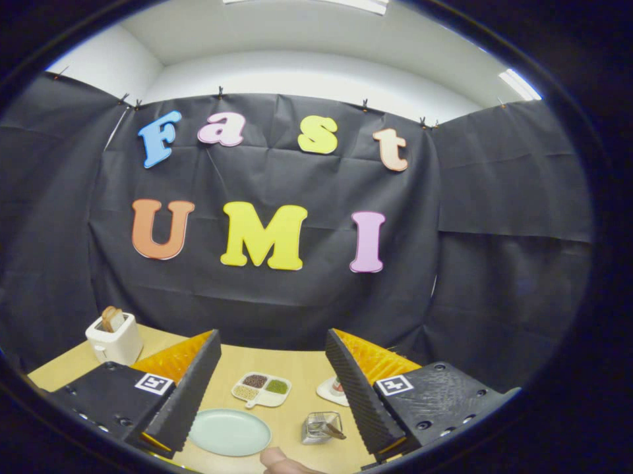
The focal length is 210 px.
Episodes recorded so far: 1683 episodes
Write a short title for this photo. Gripper above a tabletop
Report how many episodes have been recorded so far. So far, 1683 episodes have been recorded.
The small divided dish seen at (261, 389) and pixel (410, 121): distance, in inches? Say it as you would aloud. Sixty-five inches
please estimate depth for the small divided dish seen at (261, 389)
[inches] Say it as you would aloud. Eighteen inches
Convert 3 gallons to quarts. 3 gallons is equal to 12 quarts.
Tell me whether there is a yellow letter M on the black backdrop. Yes, a yellow letter M is on the black backdrop.
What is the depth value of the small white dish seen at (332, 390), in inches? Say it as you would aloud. Nineteen inches
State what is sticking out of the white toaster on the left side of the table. Slices of bread are sticking out of the white toaster.
